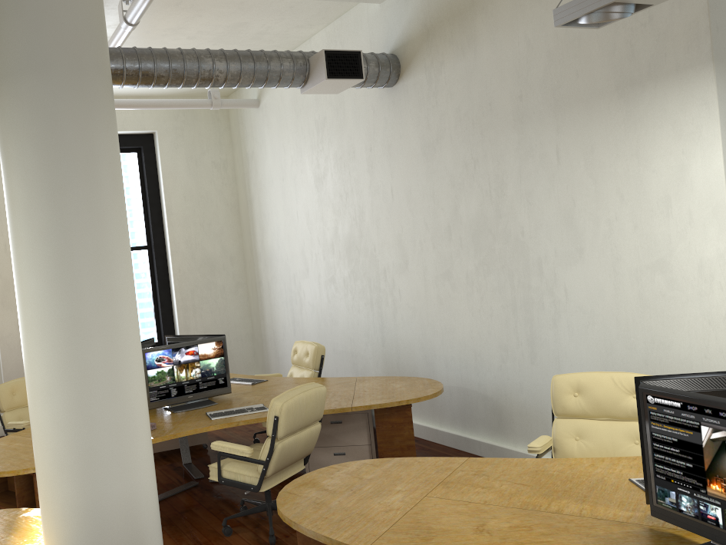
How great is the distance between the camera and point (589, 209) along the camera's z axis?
5182 mm

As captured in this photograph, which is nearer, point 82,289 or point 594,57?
point 82,289

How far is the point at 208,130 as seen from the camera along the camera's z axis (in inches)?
391

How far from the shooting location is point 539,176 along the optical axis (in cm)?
550

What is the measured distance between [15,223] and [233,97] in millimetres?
7693

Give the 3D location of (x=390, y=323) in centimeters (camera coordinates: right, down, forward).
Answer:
(27, 53, 727)

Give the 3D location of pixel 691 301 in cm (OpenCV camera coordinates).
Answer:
(197, 18, 466)

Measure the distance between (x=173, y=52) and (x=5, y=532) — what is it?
13.0ft

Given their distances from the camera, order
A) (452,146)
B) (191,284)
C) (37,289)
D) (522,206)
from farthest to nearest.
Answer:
1. (191,284)
2. (452,146)
3. (522,206)
4. (37,289)

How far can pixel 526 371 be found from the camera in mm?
5808

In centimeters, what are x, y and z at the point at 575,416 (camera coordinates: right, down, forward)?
(126, 88, 448)

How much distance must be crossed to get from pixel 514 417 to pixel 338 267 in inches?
111

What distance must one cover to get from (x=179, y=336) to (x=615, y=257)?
3.69 metres

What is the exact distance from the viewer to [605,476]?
11.3 ft

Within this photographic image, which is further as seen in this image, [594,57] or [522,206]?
[522,206]

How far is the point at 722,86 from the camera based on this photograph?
14.6ft

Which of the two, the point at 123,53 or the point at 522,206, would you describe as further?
the point at 522,206

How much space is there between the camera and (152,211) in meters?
9.59

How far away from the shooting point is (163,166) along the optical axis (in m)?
9.52

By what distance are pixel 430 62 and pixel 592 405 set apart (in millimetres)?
3388

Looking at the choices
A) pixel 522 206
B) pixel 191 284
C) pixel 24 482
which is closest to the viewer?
pixel 24 482

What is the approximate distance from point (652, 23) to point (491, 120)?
1.42 meters

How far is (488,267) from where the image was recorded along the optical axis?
238 inches
